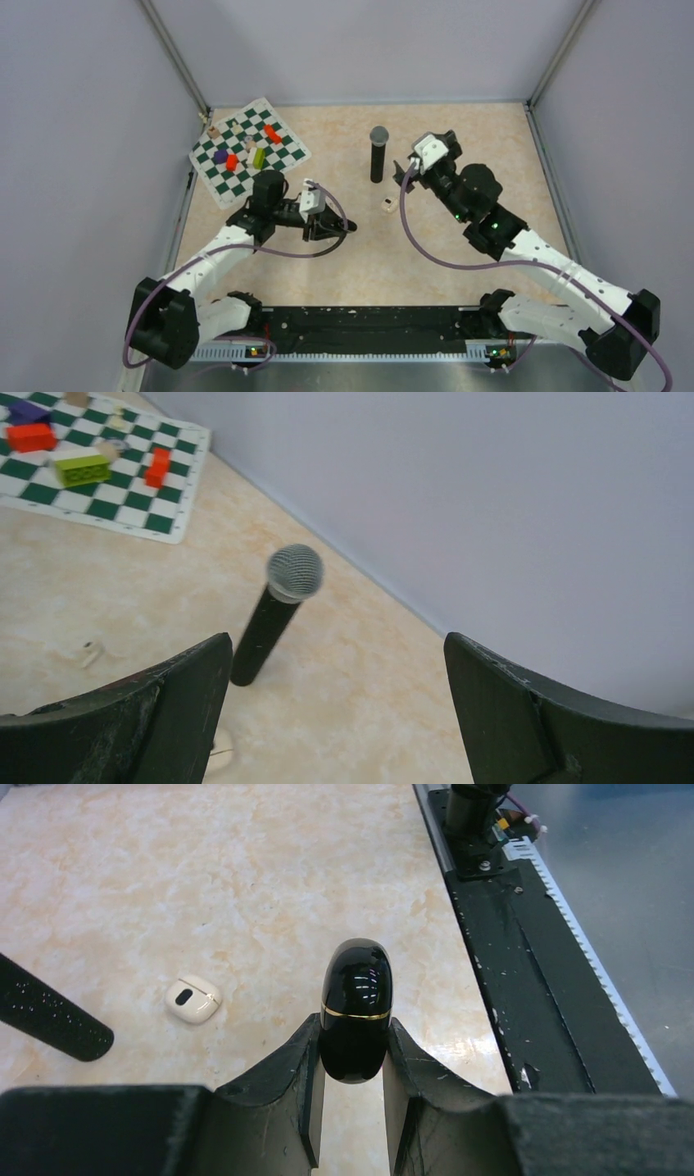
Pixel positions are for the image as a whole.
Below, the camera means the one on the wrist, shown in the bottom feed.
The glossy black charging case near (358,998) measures 2.1 cm across.
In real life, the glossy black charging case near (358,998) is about 4.8 cm long.
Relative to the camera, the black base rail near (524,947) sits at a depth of 38.8 cm.
